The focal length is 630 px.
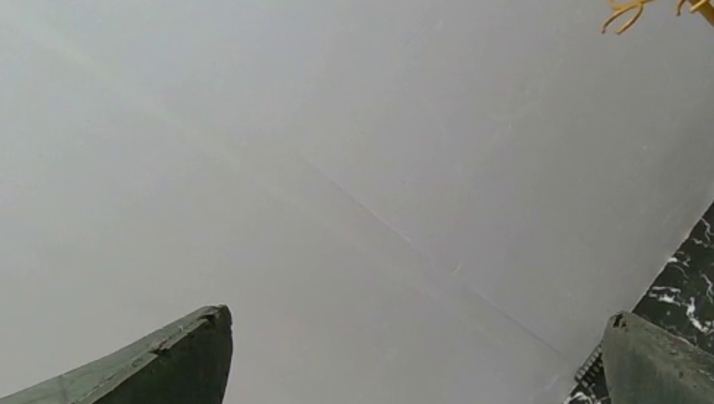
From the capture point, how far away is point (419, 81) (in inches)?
26.00

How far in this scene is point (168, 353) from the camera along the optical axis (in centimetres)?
11.7

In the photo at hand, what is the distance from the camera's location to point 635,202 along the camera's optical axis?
2.386ft

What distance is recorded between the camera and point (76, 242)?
636 mm

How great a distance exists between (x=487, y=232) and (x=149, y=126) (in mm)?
365

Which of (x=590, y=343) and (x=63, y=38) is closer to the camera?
(x=63, y=38)

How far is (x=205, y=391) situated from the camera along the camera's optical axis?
0.441 ft

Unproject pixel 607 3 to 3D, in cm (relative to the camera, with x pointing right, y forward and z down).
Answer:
(27.5, 68.0, -21.7)

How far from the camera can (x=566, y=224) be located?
0.717 metres

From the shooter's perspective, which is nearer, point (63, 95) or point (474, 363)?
point (63, 95)

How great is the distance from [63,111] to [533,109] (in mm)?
466

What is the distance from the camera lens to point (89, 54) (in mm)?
611

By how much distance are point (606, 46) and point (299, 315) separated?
44.8 centimetres

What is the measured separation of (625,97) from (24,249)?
0.645 m

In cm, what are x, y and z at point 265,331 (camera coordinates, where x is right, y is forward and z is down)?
(-9.6, 68.3, 13.9)

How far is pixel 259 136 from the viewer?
646mm

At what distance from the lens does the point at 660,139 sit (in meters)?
0.719

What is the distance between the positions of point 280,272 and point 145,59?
242 mm

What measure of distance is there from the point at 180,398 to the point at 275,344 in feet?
1.902

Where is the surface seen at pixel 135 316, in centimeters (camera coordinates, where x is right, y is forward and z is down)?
(-22.2, 65.7, 11.7)

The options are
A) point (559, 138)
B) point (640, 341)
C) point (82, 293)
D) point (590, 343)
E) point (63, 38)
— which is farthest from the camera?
point (590, 343)

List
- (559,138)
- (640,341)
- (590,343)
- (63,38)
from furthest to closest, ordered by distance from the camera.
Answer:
(590,343) > (559,138) > (63,38) > (640,341)
